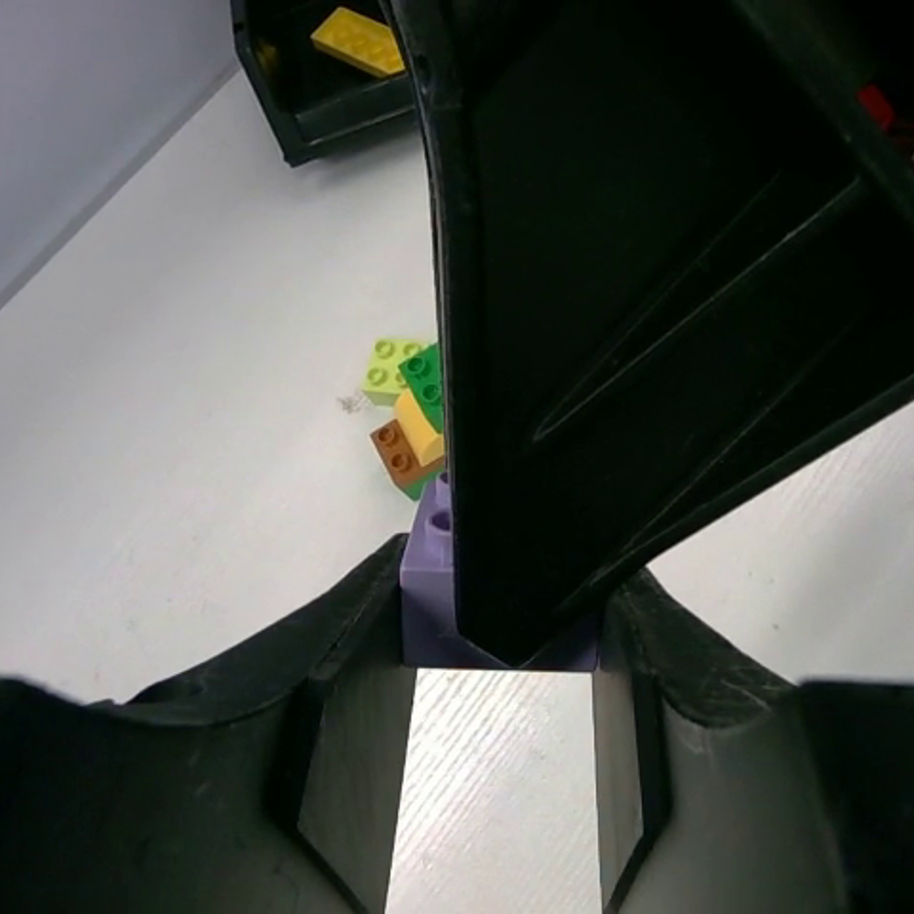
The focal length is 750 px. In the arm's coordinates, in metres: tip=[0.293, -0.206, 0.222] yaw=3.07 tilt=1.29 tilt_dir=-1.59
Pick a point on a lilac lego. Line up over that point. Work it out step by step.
Lilac lego: pixel (427, 570)
Spot straight below the gripper: (499, 553)
Error right in the image ≈ -0.003 m
Error up in the image ≈ -0.013 m
Image right, in the arm's axes = (cos(yaw), sin(yaw)) = (cos(3.07), sin(3.07)) = (-0.997, 0.072)
Image up, in the arm's axes = (-sin(yaw), cos(yaw)) = (-0.072, -0.997)
Move = error right * image right + error up * image up = -0.003 * (-0.997, 0.072) + (-0.013) * (-0.072, -0.997) = (0.004, 0.013) m
Goal = tip + move = (0.293, -0.206) + (0.004, 0.013) = (0.297, -0.193) m
Distance to move = sqrt(0.004^2 + 0.013^2) = 0.014 m
Lined up before the move (within 0.02 m)? 0.014 < 0.02, so yes
